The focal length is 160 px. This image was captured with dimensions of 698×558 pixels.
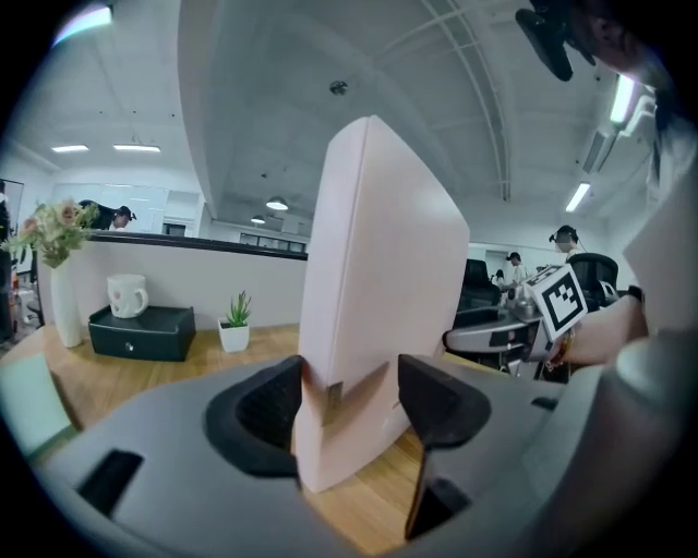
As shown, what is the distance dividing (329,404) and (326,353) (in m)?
0.047

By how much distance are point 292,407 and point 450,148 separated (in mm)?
4002

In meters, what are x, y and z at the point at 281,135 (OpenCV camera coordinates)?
(-1.347, -2.803, 2.540)

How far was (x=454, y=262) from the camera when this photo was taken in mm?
135

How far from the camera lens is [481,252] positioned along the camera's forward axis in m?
4.363

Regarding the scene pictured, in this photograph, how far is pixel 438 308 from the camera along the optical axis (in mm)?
129

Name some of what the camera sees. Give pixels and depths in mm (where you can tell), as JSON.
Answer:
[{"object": "white mug", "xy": [127, 294]}, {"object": "pink slab", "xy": [376, 283], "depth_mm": 83}, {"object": "pale vase", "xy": [67, 304]}, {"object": "small white pot", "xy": [235, 337], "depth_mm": 323}, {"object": "black box", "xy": [141, 330]}]

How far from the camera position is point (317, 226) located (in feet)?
0.299

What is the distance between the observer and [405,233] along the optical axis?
9.1cm

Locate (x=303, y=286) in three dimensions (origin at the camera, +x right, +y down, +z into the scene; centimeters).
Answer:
(-16.4, 3.6, 57.5)

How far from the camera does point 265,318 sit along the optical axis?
0.495 m

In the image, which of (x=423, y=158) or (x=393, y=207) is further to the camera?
(x=423, y=158)

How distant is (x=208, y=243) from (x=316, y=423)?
502 mm

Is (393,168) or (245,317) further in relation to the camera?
(245,317)

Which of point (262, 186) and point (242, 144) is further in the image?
point (262, 186)

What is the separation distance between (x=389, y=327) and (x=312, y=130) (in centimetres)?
375.7

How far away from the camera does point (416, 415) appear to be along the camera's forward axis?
64 millimetres

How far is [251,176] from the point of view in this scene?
142.85 inches
